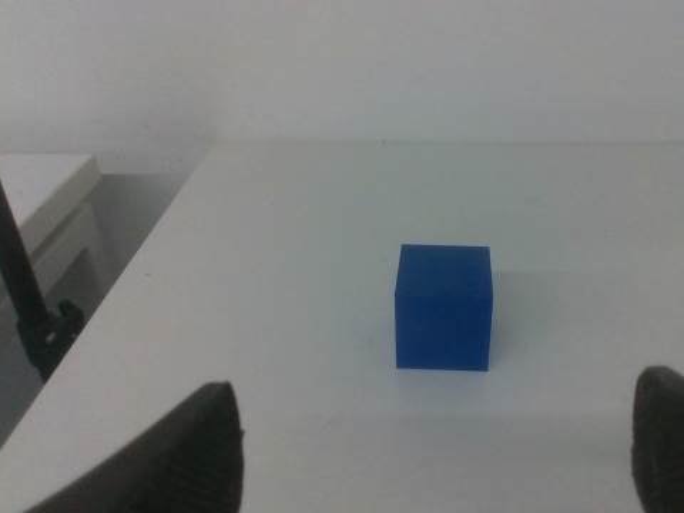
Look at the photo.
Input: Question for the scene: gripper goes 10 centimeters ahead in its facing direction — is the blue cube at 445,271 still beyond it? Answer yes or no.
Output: yes
